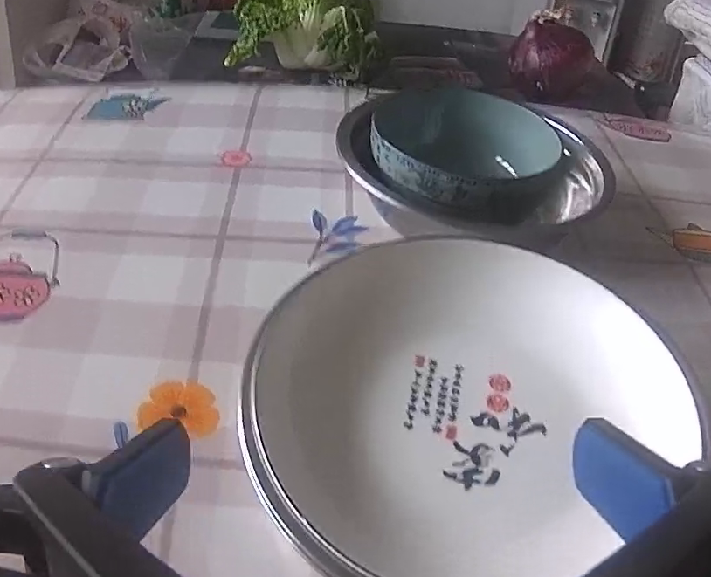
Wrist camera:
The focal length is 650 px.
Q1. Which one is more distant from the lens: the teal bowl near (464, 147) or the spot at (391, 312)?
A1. teal bowl near (464, 147)

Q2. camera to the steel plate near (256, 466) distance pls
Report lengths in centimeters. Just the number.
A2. 21.7

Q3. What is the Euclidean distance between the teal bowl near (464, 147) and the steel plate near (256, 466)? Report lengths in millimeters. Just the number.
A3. 269

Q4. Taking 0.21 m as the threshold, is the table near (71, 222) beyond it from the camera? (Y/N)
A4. Y.

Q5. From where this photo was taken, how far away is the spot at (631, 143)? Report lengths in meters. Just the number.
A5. 0.522

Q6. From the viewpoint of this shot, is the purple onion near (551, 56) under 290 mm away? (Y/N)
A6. N.

